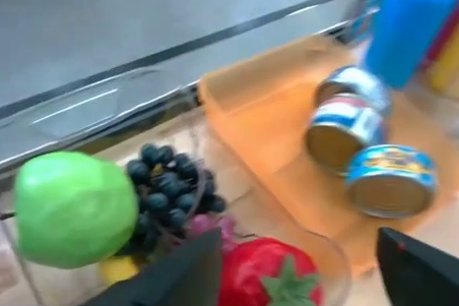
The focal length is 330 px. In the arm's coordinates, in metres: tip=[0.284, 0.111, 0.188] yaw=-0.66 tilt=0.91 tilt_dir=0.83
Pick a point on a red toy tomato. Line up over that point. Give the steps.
Red toy tomato: at (271, 287)
Where the gripper would land: (273, 299)
Offset right in the picture ≈ -0.001 m
Offset up in the picture ≈ 0.007 m
Picture right, in the arm's axes = (cos(yaw), sin(yaw)) = (cos(-0.66), sin(-0.66)) = (0.790, -0.613)
Picture up, in the arm's axes = (-sin(yaw), cos(yaw)) = (0.613, 0.790)
Move = offset right × picture right + offset up × picture up = -0.001 × (0.790, -0.613) + 0.007 × (0.613, 0.790) = (0.004, 0.006) m
Goal = tip + move = (0.284, 0.111) + (0.004, 0.006) = (0.288, 0.117) m
Distance to move = √(0.004² + 0.006²) = 0.007 m
Lined up before the move (within 0.02 m)? 0.007 < 0.02, so yes
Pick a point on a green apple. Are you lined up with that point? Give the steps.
Green apple: at (74, 189)
Where the gripper would land: (273, 299)
Offset right in the picture ≈ -0.126 m
Offset up in the picture ≈ 0.061 m
Picture right, in the arm's axes = (cos(yaw), sin(yaw)) = (cos(-0.66), sin(-0.66)) = (0.790, -0.613)
Picture up, in the arm's axes = (-sin(yaw), cos(yaw)) = (0.613, 0.790)
Move = offset right × picture right + offset up × picture up = -0.126 × (0.790, -0.613) + 0.061 × (0.613, 0.790) = (-0.062, 0.125) m
Goal = tip + move = (0.284, 0.111) + (-0.062, 0.125) = (0.222, 0.236) m
Distance to move = √((-0.062)² + 0.125²) = 0.140 m
Lined up (within 0.02 m)? 0.140 ≥ 0.02, so no
